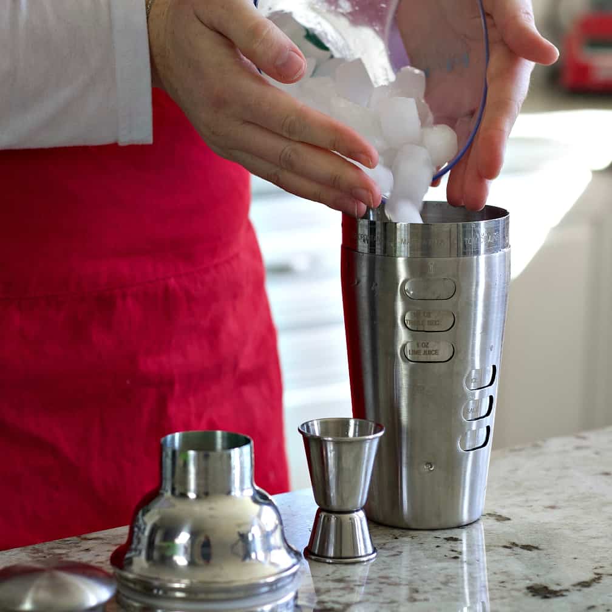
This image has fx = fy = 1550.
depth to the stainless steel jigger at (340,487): 78.9 cm
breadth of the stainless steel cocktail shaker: 8.1 cm
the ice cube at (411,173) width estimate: 2.2 cm
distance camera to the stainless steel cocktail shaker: 82.5 cm
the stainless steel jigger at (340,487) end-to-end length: 7.3 cm
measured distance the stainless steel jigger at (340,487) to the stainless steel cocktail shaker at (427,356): 8.8 cm
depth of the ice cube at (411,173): 84.1 cm
